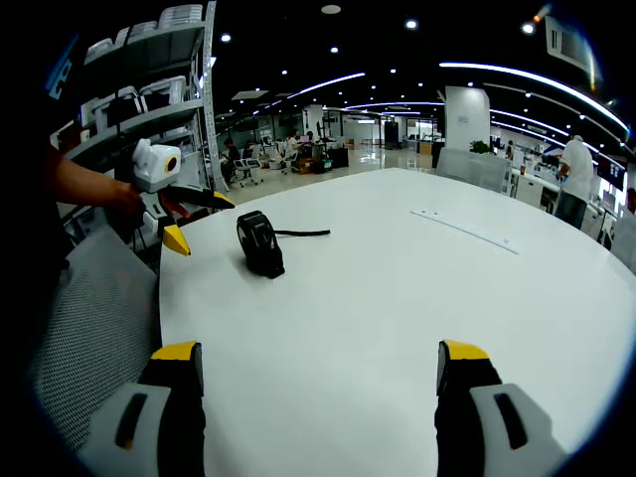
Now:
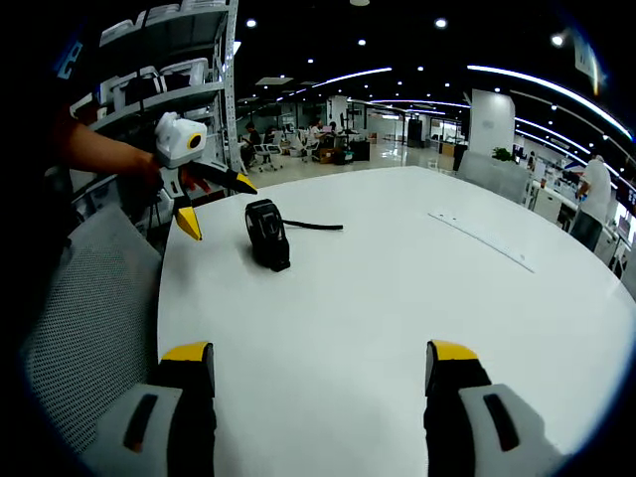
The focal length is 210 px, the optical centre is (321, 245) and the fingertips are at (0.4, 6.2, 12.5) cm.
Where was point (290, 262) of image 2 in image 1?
[284, 269]
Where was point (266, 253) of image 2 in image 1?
[260, 262]
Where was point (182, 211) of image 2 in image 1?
[169, 229]
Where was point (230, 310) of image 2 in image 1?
[230, 319]
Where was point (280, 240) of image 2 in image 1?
[273, 249]
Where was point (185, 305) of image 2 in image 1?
[185, 319]
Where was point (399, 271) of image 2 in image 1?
[389, 268]
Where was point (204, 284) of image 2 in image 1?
[202, 297]
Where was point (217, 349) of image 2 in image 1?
[207, 351]
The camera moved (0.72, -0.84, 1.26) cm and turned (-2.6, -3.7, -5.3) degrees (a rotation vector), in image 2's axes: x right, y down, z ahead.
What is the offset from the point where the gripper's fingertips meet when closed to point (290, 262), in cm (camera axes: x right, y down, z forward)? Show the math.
Match in image 1: (284, 269)
Lens distortion: small
Corrected for the turn = (284, 269) rotated by (2.6, 3.7, 5.3) degrees = (296, 256)
Shift in x = 296 - 290 = 6 px, too small to triangulate
Depth by eye ≈ 31.8 cm
Right of the camera ≈ -4.9 cm
Down from the camera ≈ 2.6 cm
Offset = (right, down, depth) - fingertips = (-4.9, 2.6, 31.8) - (0.4, 6.2, 12.5) = (-5.3, -3.6, 19.3) cm
Between the fingers? no
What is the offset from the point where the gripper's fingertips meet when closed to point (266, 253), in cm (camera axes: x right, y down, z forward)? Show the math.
Match in image 1: (260, 262)
Lens distortion: small
Corrected for the turn = (260, 262) rotated by (2.6, 3.7, 5.3) degrees = (274, 247)
Shift in x = 274 - 266 = 8 px, too small to triangulate
Depth by eye ≈ 30.0 cm
Right of the camera ≈ -8.1 cm
Down from the camera ≈ 1.2 cm
Offset = (right, down, depth) - fingertips = (-8.1, 1.2, 30.0) - (0.4, 6.2, 12.5) = (-8.5, -5.0, 17.5) cm
Between the fingers? no
